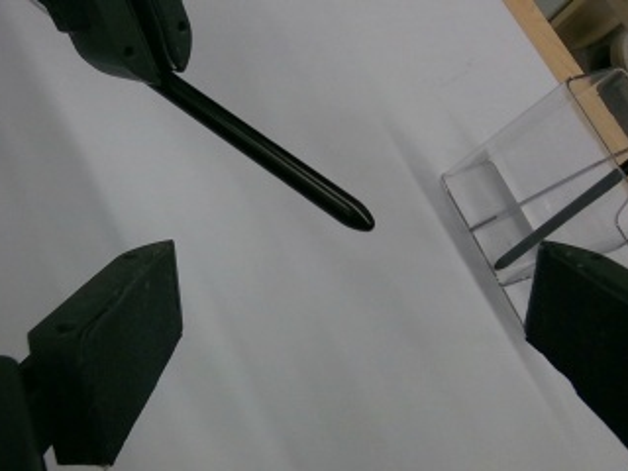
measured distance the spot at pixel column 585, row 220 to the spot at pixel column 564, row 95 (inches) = 2.5
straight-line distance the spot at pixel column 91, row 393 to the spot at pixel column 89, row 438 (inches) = 0.3
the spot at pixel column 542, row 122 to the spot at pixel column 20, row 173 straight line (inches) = 10.1
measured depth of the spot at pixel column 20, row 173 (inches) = 7.7
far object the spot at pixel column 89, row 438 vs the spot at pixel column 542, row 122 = spot at pixel column 542, row 122
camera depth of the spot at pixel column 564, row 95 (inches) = 8.1
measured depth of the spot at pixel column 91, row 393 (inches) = 2.5
